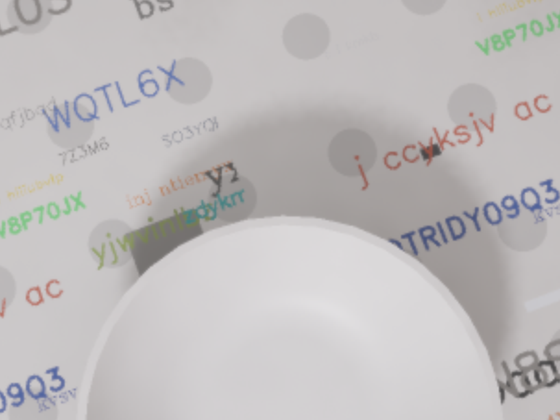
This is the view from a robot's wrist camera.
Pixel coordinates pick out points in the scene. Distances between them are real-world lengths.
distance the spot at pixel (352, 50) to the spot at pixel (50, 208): 129 mm
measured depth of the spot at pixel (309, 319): 281 mm
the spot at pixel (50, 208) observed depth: 288 mm
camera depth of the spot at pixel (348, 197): 289 mm
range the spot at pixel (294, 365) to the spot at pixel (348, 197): 65 mm
